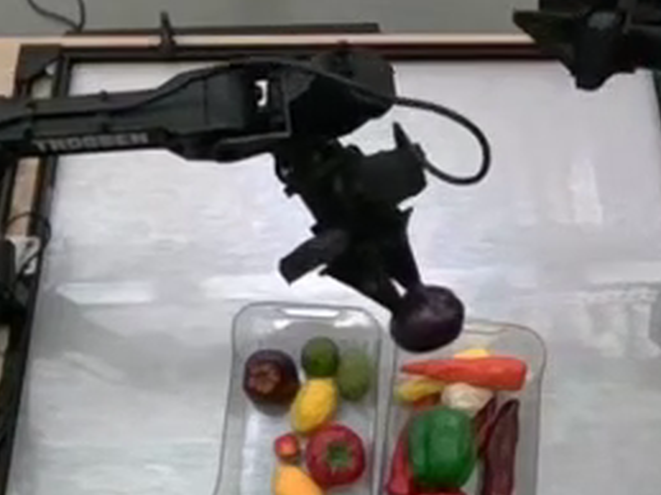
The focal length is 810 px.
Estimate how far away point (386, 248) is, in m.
0.741
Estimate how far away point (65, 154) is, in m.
0.672
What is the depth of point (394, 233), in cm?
73.3
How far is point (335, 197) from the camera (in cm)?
69.7
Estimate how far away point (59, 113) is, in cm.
65.8
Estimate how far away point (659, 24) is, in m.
0.636
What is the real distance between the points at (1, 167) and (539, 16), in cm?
45.8
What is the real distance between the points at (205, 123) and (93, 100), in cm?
9.7
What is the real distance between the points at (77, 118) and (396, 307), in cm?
31.0
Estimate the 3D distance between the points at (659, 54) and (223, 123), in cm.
34.9
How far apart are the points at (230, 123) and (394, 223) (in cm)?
17.9
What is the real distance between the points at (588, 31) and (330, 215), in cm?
26.0
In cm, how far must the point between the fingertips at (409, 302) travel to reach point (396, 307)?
2.1
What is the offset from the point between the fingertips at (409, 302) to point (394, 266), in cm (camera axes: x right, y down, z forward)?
-1.3, -3.0, 1.7
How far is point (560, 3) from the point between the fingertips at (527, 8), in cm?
3.7
